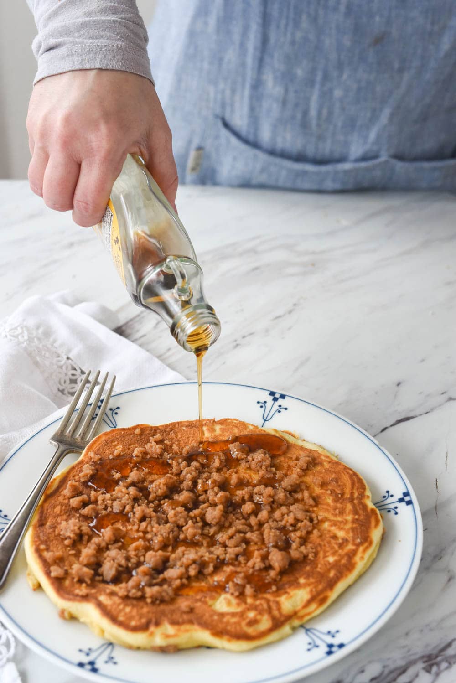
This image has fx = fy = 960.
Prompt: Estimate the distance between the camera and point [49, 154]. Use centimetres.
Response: about 57.0 cm

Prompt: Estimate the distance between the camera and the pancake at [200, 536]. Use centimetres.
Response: about 52.6 cm

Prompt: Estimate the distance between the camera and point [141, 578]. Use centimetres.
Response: about 50.0 cm

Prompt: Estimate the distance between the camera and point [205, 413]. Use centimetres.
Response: about 62.2 cm

